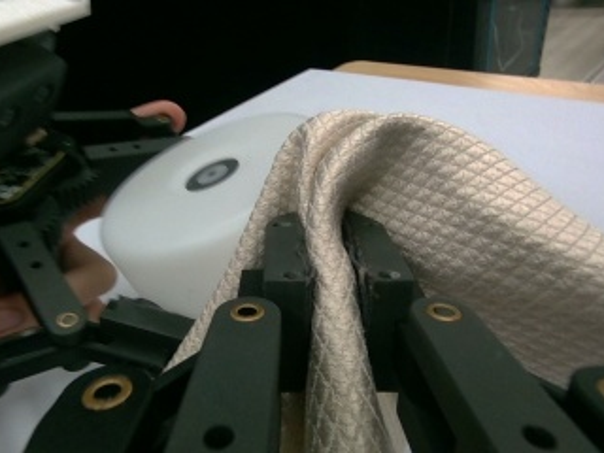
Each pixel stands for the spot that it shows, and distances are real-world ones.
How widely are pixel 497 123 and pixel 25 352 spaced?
388 millimetres

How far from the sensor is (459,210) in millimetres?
93

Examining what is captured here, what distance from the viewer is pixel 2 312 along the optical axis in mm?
133

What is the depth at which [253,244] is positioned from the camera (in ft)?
0.314

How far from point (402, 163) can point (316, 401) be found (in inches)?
2.22

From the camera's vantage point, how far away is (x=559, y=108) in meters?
0.378

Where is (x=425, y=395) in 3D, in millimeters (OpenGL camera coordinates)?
(19, -27, -65)

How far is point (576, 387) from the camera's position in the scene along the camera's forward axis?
0.056 meters

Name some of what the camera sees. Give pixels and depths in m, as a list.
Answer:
- beige cloth (491, 246): 0.091 m

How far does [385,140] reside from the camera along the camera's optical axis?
9.5cm

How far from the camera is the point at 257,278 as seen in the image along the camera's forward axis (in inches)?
3.44

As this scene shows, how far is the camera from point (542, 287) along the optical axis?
0.090m

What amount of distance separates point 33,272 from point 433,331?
0.114 meters

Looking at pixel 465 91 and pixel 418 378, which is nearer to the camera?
pixel 418 378

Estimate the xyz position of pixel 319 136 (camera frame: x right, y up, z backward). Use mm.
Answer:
(4, 21, -97)

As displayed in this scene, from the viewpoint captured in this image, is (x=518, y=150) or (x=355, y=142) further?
(x=518, y=150)

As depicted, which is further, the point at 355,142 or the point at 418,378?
the point at 355,142

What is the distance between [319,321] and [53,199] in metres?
0.121
